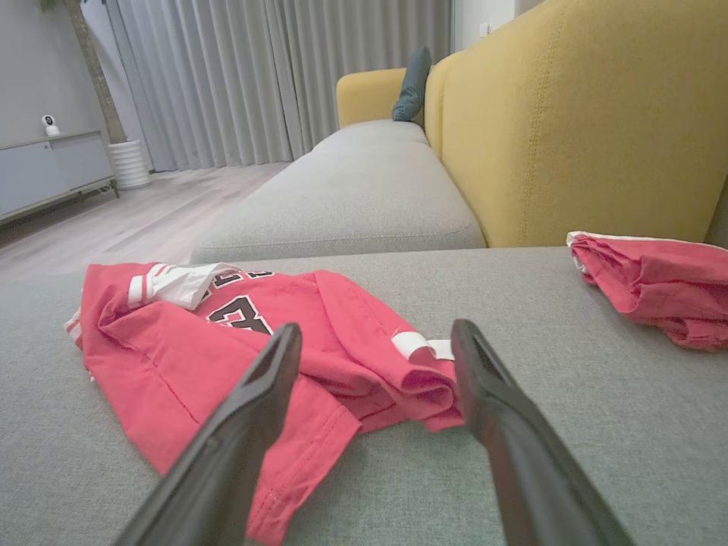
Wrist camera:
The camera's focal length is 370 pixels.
* **distance from camera to point (187,297):** 0.331 m.
* **point (117,347)-point (523,453) closer to camera:** Point (523,453).
* **point (365,22) z-depth:** 3.335 m.
